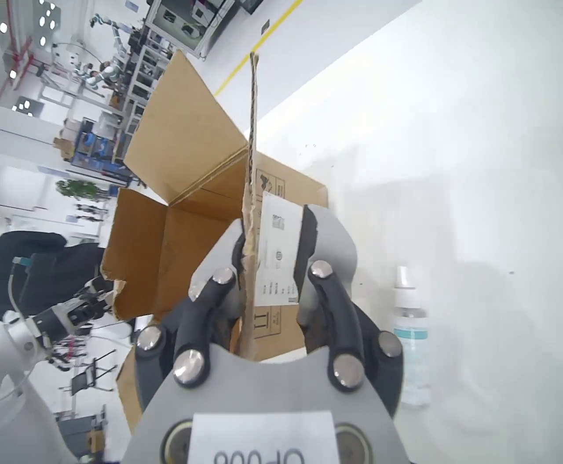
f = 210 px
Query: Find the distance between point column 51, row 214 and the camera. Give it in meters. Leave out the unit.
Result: 5.3
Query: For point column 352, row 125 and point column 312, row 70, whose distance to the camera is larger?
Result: point column 312, row 70
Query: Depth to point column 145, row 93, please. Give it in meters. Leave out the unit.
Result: 4.0
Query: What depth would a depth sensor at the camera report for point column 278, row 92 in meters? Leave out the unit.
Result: 1.6
